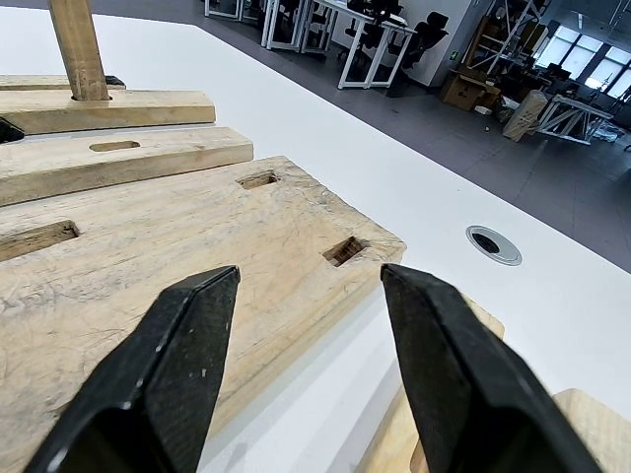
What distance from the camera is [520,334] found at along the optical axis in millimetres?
222

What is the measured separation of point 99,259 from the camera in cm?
13.8

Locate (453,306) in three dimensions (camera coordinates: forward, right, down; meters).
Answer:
(0.067, 0.032, 0.011)

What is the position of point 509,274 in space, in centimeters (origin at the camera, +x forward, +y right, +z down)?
(27.4, 18.0, 1.7)

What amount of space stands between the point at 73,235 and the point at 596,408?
29.4 centimetres

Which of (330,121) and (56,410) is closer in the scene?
(56,410)

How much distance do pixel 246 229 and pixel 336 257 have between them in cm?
6.1

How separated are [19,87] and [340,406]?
0.351 meters

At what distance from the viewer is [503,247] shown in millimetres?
305

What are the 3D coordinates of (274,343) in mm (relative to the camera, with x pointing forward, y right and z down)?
(132, -16, 39)

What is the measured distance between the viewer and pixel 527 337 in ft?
0.727

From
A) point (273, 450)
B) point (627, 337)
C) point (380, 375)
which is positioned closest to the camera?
point (273, 450)

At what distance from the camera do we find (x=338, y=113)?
1.515ft

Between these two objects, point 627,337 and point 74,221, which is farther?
point 627,337

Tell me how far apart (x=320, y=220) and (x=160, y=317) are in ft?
0.508

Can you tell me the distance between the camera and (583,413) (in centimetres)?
15.9

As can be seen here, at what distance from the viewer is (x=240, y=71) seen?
48.0 cm

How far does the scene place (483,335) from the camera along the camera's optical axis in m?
0.060

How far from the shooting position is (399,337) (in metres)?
0.087

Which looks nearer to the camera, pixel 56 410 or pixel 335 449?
pixel 56 410

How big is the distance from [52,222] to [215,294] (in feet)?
0.399

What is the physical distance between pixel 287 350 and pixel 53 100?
0.868 ft

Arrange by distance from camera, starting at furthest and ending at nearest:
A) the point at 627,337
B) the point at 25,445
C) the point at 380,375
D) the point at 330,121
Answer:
the point at 330,121
the point at 627,337
the point at 380,375
the point at 25,445
